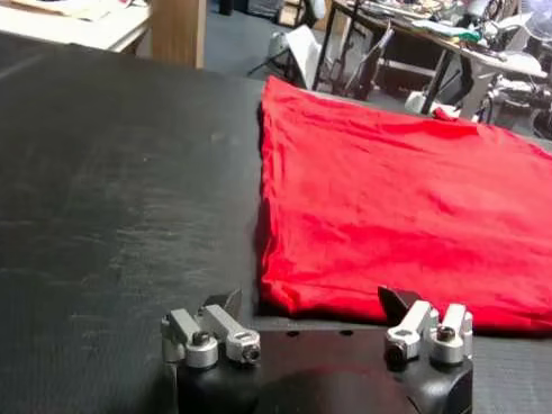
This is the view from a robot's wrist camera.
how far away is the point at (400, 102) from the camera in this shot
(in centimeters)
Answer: 353.6 cm.
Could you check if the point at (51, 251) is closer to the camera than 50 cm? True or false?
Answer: True.
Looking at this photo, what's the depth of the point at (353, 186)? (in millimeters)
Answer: 381 mm.
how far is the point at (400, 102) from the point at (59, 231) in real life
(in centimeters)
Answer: 370.2 cm.
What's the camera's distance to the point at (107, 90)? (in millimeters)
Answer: 451 mm.
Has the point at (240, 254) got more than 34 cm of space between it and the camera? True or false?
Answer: False.
